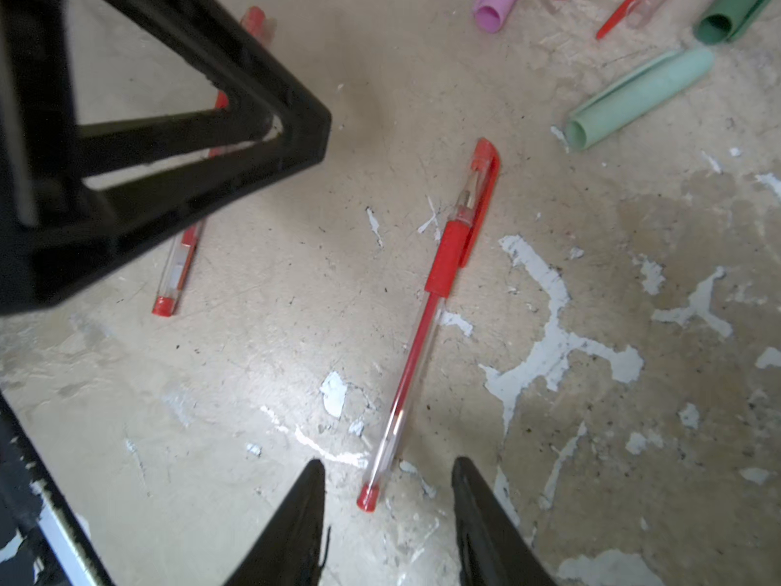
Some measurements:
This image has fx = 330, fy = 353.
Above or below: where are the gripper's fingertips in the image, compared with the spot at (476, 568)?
above
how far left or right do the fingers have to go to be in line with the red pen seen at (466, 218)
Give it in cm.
right by 3.3
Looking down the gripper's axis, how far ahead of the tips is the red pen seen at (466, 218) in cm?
7.3
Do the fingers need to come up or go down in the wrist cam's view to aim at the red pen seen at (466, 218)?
up
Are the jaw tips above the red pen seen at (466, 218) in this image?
no
